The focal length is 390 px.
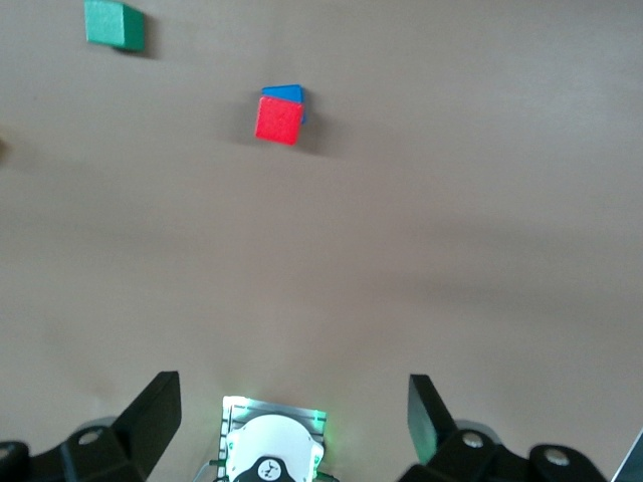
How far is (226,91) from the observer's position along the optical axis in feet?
1.796

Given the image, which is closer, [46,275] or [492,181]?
[492,181]

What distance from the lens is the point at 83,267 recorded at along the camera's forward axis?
64.9 centimetres

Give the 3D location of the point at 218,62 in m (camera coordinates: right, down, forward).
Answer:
(-0.146, -0.249, 0.535)

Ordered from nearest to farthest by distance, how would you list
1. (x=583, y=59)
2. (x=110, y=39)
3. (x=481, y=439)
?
1. (x=481, y=439)
2. (x=110, y=39)
3. (x=583, y=59)

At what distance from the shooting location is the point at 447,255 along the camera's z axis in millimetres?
615

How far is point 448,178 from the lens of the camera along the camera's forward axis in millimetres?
575

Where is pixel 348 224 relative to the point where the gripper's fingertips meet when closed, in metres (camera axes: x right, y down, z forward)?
(0.048, -0.088, 0.441)

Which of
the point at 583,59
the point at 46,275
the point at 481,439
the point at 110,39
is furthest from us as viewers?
the point at 46,275

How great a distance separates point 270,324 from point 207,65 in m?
0.416

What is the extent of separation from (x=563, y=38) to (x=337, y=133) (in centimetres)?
32.2

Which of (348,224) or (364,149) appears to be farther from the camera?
(348,224)

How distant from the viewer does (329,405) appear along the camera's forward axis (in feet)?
2.371

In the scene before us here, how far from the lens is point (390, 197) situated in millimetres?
588

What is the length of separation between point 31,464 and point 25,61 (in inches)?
25.23

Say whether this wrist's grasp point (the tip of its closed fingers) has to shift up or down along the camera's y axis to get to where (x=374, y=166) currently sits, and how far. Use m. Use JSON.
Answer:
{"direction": "up", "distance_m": 0.172}

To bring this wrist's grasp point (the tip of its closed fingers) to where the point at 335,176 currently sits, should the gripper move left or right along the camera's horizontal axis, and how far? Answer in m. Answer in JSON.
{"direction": "right", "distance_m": 0.027}

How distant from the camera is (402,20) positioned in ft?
1.671

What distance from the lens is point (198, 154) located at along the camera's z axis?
578 millimetres

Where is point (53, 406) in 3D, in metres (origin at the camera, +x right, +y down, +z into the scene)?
(-0.527, 0.319, 0.751)

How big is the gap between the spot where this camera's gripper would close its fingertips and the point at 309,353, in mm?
541

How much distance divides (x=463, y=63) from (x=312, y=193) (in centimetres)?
27.4

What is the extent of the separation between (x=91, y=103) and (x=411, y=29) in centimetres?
46.3

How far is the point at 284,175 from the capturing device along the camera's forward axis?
584mm

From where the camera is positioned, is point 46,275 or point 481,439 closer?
point 481,439

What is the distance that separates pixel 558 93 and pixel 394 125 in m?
0.227

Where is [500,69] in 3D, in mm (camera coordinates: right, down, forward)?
(240, -235, 524)
